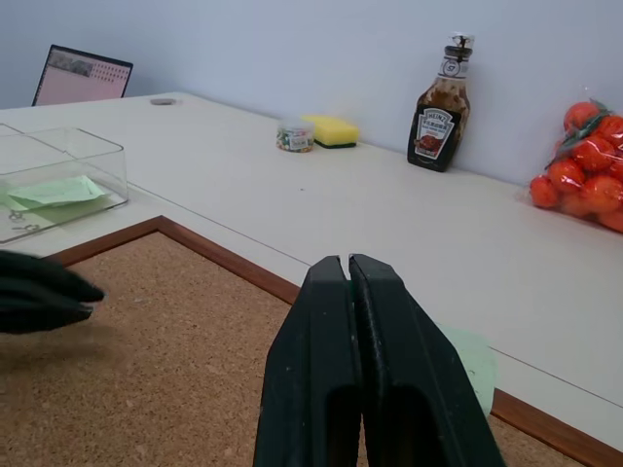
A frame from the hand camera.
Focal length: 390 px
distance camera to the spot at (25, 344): 201 millimetres
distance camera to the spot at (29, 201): 316 millimetres
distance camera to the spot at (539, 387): 228 millimetres
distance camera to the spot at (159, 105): 767 millimetres
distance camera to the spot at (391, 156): 635 millimetres
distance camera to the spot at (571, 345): 265 millimetres
